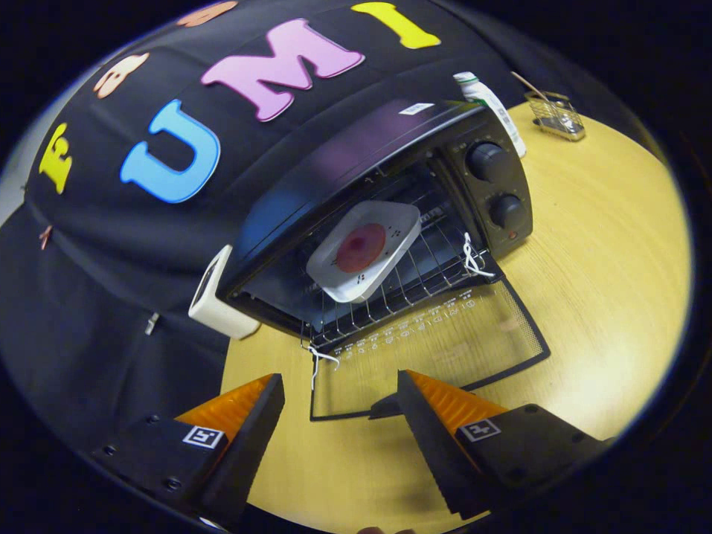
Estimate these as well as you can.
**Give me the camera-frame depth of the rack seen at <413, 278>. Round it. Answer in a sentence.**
It's about 29 centimetres away.

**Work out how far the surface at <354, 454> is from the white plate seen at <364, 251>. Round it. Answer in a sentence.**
I'd say 30 centimetres.

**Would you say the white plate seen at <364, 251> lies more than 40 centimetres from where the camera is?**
No

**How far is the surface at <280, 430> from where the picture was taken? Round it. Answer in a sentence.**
It's 29 centimetres away.

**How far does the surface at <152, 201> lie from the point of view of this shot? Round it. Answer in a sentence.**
That's 52 centimetres.

